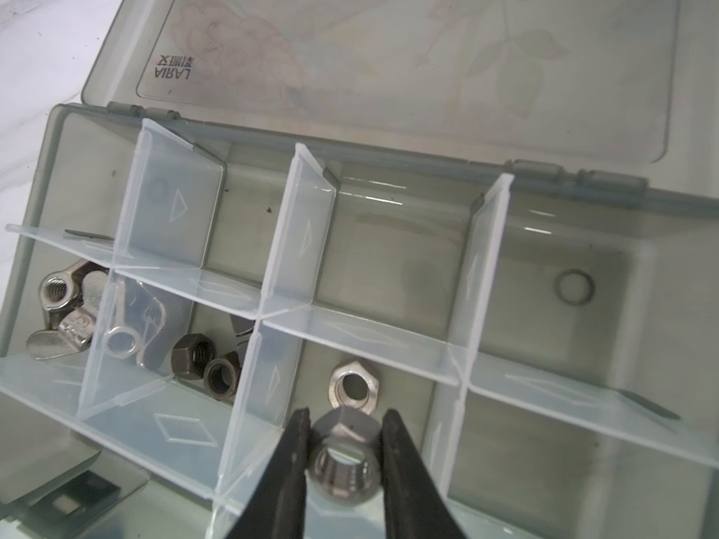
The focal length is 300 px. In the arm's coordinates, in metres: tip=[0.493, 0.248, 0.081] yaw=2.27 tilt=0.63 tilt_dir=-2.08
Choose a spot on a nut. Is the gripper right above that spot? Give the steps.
Nut: pixel (355, 382)
Going straight down, the gripper lands at: (339, 426)
Offset right in the picture: about -0.007 m (as if seen from straight overhead; perspective puts the point's pixel right of the landing spot)
Offset up in the picture: about -0.004 m
Picture right, in the arm's axes = (cos(yaw), sin(yaw)) = (cos(2.27), sin(2.27)) = (-0.644, 0.765)
Picture up, in the arm's axes = (-sin(yaw), cos(yaw)) = (-0.765, -0.644)
Move = offset right * picture right + offset up * picture up = -0.007 * (-0.644, 0.765) + (-0.004) * (-0.765, -0.644) = (0.008, -0.003) m
Target = tip + move = (0.493, 0.248) + (0.008, -0.003) = (0.501, 0.245) m
Distance to move = sqrt(0.008^2 + (-0.003)^2) = 0.009 m
Lined up (within 0.02 m)? 0.009 < 0.02, so yes
